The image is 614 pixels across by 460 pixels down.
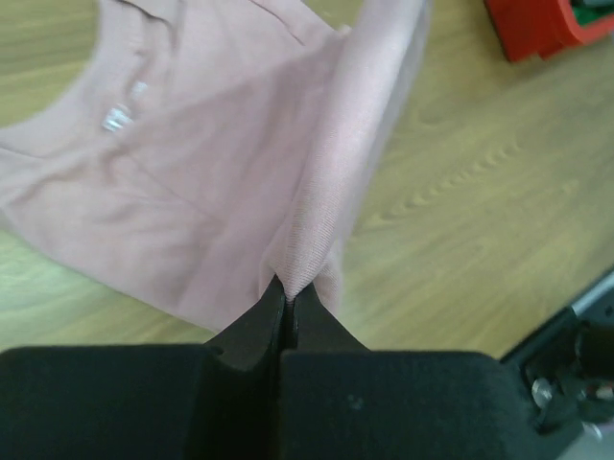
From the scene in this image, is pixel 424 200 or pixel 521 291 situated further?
pixel 521 291

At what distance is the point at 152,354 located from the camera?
0.034 metres

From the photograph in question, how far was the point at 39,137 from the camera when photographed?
0.239 m

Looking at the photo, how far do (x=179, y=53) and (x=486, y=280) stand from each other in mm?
353

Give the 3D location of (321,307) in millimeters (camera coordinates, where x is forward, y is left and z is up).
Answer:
(107, -3, -21)

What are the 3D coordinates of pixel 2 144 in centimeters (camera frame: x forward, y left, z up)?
(23.5, 19.4, 5.7)

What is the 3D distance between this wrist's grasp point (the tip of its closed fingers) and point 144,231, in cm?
15.4

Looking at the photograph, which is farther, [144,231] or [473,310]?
[473,310]

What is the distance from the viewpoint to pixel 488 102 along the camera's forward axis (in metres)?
0.406

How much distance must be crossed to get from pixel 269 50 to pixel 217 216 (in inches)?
5.61

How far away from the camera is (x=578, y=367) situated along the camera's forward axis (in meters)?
0.410

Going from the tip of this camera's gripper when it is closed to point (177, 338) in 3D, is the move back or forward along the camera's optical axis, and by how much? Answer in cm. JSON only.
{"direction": "forward", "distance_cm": 12.0}

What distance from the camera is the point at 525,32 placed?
0.385m

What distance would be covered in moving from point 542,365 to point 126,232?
1.392ft

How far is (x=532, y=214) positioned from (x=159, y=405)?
47.2 centimetres

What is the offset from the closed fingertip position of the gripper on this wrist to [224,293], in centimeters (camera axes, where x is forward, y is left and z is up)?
(13.5, 5.8, -2.6)

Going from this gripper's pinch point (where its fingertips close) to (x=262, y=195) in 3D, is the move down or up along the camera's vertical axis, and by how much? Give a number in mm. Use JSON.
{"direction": "up", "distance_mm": 50}

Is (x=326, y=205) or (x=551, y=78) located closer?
(x=326, y=205)

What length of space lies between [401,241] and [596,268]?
0.290 meters

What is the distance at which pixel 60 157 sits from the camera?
241mm

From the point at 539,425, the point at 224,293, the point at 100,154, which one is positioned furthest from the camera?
the point at 539,425

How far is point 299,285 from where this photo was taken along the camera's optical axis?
0.124 m

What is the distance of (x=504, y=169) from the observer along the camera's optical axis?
0.408 meters

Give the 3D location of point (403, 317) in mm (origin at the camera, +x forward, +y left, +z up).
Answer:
(344, -86, -76)

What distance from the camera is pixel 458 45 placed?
39.5 cm

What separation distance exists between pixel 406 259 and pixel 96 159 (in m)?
0.263

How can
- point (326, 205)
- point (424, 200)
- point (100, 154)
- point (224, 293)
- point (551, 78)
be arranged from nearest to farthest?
point (326, 205) < point (100, 154) < point (224, 293) < point (424, 200) < point (551, 78)
